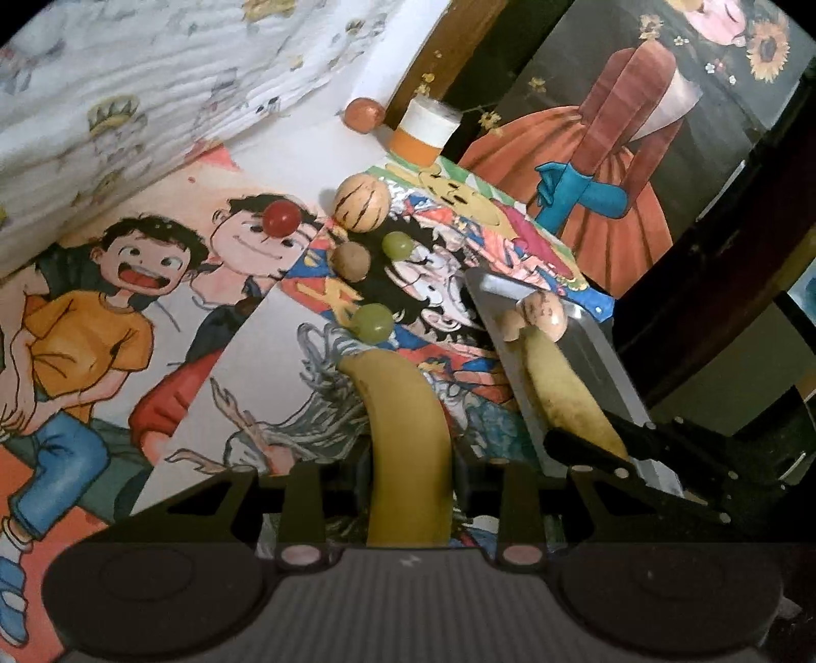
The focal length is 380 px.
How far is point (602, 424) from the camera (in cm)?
18.7
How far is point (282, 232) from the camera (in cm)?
26.0
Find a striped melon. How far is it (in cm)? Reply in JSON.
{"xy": [359, 206], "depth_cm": 30.1}
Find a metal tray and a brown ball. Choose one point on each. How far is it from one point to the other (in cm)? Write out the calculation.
Metal tray: at (601, 357), depth ≈ 40.5 cm
Brown ball: at (351, 259), depth ≈ 26.6 cm
Difference across the image ≈ 27.6 cm
Depth difference = 40.5 − 26.6 = 13.9 cm
Straight-line distance = √(difference across the image² + depth difference²) = √(27.6² + 13.9²) = 30.9 cm
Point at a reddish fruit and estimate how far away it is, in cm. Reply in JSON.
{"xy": [363, 114], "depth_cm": 50.7}
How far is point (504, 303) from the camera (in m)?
0.376
